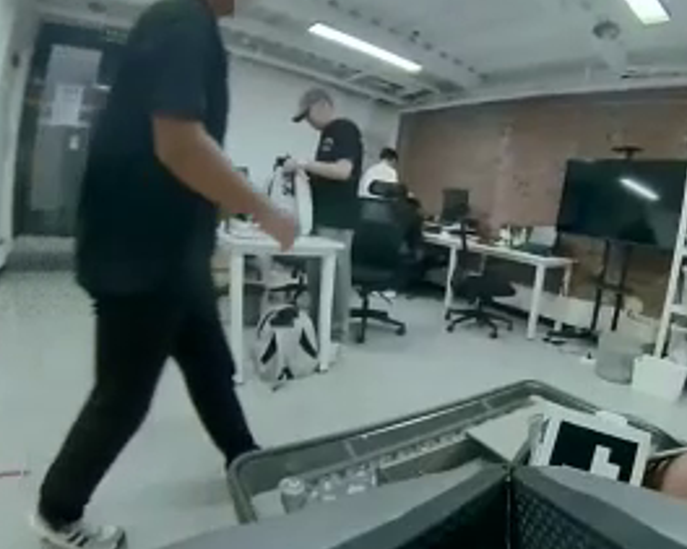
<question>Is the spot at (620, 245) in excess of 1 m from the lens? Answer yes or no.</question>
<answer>Yes</answer>
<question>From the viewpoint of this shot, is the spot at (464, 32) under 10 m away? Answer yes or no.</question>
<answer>Yes</answer>
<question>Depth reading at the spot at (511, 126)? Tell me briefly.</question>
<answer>Somewhere near 3.92 m.</answer>
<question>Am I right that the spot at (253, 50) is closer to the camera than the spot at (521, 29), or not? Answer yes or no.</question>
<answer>No</answer>
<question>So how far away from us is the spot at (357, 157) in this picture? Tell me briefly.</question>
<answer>Maybe 2.42 m.</answer>
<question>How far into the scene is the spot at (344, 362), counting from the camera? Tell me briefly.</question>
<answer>Maybe 2.30 m.</answer>
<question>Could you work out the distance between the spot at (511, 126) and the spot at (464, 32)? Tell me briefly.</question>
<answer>approx 1.31 m</answer>
